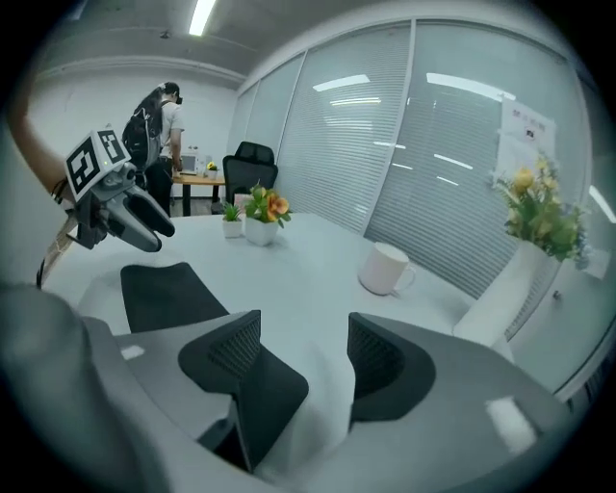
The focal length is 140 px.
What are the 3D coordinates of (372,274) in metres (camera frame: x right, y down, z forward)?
(0.136, 0.064, 0.286)

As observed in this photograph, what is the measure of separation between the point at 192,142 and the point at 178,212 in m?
1.422

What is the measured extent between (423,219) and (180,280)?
893mm

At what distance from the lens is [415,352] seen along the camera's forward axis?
1.59 inches

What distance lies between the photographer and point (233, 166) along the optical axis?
1059 millimetres

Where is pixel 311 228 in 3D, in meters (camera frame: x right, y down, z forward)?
(0.017, -0.062, 0.582)

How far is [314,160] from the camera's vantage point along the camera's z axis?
3.323 feet

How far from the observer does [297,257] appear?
359mm

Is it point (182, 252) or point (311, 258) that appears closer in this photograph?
point (182, 252)

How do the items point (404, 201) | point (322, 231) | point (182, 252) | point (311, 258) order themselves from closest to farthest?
point (182, 252), point (311, 258), point (322, 231), point (404, 201)

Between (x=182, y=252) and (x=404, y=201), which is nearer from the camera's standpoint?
(x=182, y=252)

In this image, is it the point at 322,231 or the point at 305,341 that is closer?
the point at 305,341

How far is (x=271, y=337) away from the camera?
163 mm

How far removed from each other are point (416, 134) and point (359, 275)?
2.564ft

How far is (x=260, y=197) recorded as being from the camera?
0.297 meters

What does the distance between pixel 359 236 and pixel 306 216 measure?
283 millimetres

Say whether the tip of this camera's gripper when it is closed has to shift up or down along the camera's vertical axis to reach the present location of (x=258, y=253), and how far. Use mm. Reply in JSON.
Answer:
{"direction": "up", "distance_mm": 31}

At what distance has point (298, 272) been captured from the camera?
306mm

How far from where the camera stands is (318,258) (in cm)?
37.7

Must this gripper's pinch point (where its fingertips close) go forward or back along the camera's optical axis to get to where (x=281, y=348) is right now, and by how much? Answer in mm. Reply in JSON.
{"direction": "forward", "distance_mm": 47}

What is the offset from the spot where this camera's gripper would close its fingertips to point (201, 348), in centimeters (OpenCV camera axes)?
(-3.6, -1.1, -6.2)

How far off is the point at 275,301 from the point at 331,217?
83.8cm

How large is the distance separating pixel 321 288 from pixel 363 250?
0.961 feet

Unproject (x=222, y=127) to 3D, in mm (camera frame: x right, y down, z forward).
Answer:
(-1689, -2341, 2216)

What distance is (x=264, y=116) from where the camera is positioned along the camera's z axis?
1.421 metres

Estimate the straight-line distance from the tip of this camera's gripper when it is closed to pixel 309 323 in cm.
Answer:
11.0

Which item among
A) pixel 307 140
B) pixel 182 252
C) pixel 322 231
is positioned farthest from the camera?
pixel 307 140
